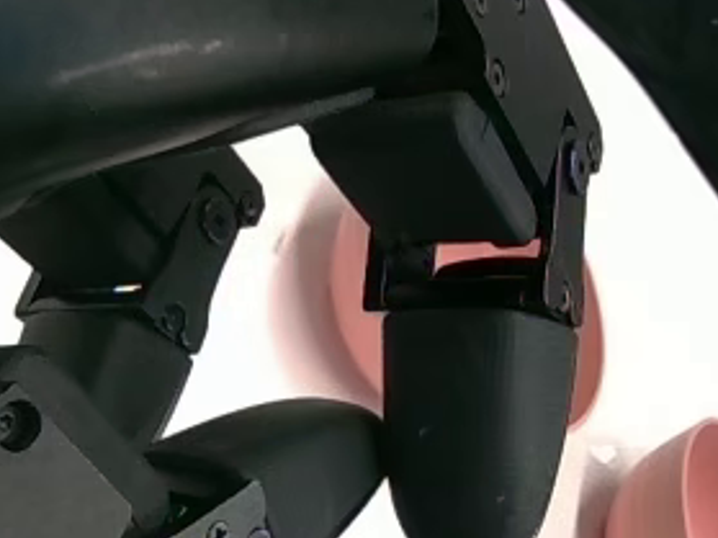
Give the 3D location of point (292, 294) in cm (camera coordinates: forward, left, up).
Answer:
(34.2, 2.2, -0.9)

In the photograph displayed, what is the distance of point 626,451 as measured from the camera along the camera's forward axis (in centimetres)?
47.8

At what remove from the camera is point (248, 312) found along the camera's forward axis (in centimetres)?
32.5

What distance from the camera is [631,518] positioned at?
409 mm

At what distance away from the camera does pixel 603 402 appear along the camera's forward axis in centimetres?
47.7

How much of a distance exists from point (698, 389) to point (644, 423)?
8.3cm

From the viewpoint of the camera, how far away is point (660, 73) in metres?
0.89

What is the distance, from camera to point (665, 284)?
22.95 inches

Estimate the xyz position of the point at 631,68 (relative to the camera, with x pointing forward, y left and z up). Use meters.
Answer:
(0.889, -0.240, 0.177)

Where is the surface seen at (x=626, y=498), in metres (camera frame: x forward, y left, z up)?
(0.421, -0.114, -0.097)

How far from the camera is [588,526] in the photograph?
0.43 meters

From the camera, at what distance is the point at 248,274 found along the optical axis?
331 millimetres

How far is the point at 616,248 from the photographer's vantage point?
1.791 ft
